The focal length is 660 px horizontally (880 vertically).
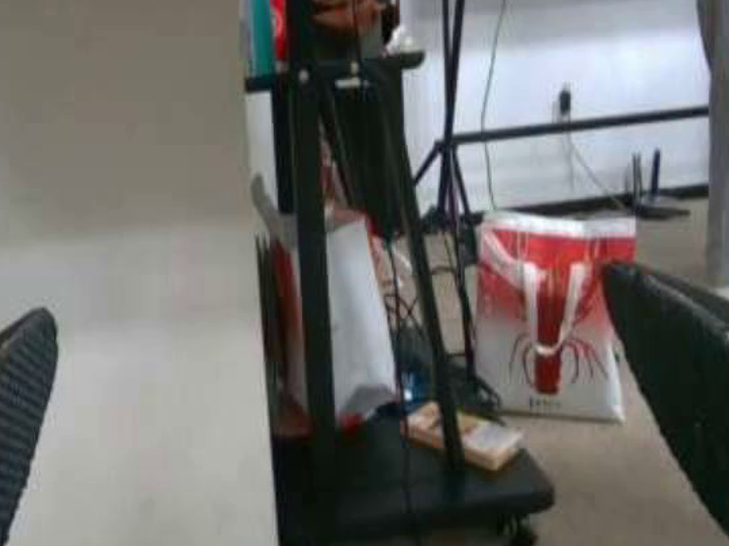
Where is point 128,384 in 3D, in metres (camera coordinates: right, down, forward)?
(-0.302, 0.108, 0.820)

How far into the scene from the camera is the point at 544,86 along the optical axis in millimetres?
3063

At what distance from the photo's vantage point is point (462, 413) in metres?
1.19

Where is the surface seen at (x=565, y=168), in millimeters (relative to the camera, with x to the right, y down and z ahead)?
(896, -352, 3129)

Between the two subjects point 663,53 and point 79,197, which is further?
point 663,53

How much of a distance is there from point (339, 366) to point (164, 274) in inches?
14.42

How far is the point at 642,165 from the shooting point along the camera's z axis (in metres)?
3.19

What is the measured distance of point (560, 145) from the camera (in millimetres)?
3101

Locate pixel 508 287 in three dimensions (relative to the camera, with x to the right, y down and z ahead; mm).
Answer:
(285, 23, 1381)

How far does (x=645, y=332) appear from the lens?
114 mm

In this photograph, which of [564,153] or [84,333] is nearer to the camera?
[84,333]

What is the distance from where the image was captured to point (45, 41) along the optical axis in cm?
73.2

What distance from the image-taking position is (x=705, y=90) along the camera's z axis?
10.483 ft

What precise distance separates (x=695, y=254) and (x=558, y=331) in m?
1.34

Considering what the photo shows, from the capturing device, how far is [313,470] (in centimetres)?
103.3

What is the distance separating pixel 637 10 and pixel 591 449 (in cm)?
223.4

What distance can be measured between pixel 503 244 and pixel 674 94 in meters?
2.17

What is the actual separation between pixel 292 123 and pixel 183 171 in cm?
19.4

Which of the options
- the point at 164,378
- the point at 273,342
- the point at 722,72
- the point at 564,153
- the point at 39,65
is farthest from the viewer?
the point at 564,153

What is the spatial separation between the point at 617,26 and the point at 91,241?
9.254 ft

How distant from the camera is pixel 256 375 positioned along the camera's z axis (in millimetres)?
854

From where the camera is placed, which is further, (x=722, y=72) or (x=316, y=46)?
(x=722, y=72)

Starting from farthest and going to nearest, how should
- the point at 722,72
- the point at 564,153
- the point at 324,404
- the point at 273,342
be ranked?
the point at 564,153 → the point at 722,72 → the point at 273,342 → the point at 324,404
